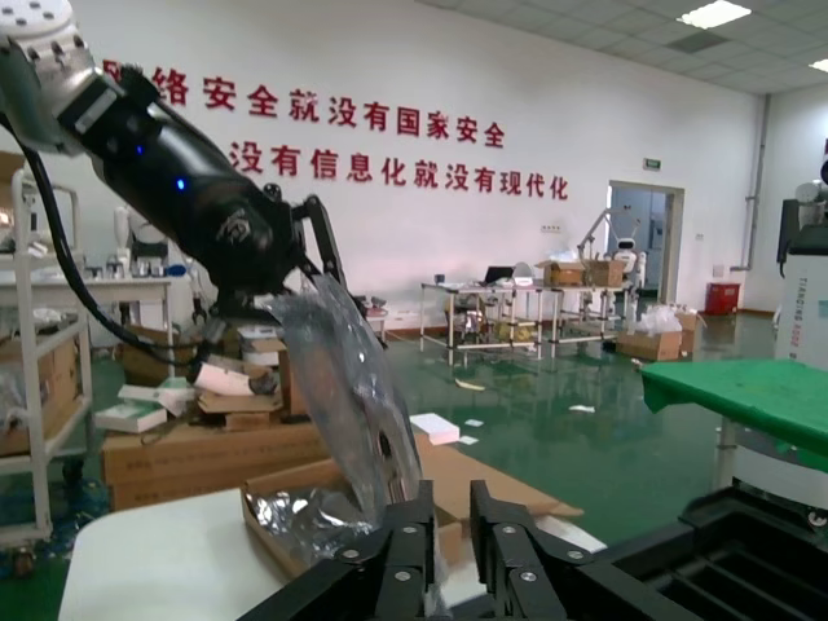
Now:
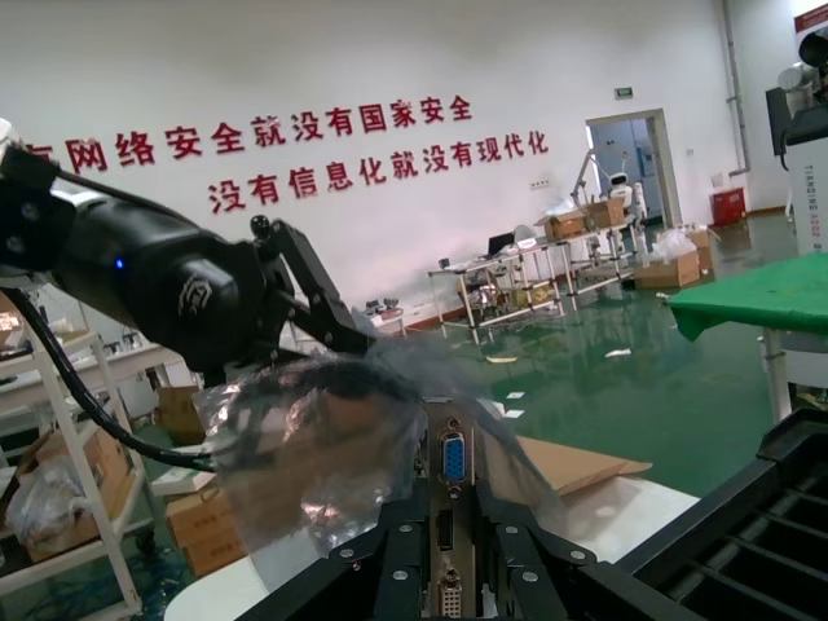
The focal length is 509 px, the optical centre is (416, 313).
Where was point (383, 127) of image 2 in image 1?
[416, 133]
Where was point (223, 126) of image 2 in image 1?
[262, 88]
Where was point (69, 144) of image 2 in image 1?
[105, 63]
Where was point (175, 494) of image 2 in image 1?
[116, 431]
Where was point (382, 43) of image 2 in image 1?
[436, 53]
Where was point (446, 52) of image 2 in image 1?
[495, 79]
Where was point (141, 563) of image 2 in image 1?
[62, 491]
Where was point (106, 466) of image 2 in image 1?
[55, 385]
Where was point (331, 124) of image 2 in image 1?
[367, 117]
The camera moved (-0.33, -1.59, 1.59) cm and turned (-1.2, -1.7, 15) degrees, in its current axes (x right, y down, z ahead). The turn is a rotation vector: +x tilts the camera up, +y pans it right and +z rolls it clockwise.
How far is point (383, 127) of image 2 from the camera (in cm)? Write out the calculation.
Match in image 1: (416, 133)
Lens distortion: small
Corrected for the turn = (416, 133) rotated by (1.2, 1.7, -15) degrees = (383, 125)
Parallax in y = 125 - 127 = -2 px, too small to triangulate
Depth by eye ~ 510.6 cm
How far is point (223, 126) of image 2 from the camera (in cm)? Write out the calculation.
Match in image 1: (262, 88)
Lens distortion: small
Corrected for the turn = (262, 88) rotated by (1.2, 1.7, -15) degrees = (223, 123)
Parallax in y = 123 - 126 = -3 px, too small to triangulate
Depth by eye ~ 452.0 cm
